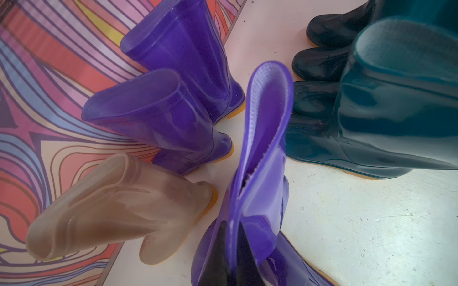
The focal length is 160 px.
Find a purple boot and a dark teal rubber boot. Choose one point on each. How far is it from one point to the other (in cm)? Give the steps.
Purple boot: pixel (174, 40), depth ≈ 24.7 cm
Dark teal rubber boot: pixel (388, 132), depth ≈ 16.3 cm
Offset in the image plane ≈ 28.4 cm
Depth offset = 24.7 - 16.3 = 8.4 cm
Straight-line distance = sqrt(offset in the image plane^2 + depth offset^2) = sqrt(28.4^2 + 8.4^2) = 29.6 cm
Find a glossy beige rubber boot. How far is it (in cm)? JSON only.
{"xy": [131, 201], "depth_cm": 21.2}
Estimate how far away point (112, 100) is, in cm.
21.0
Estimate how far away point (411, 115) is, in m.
0.132
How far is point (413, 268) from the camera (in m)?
0.259
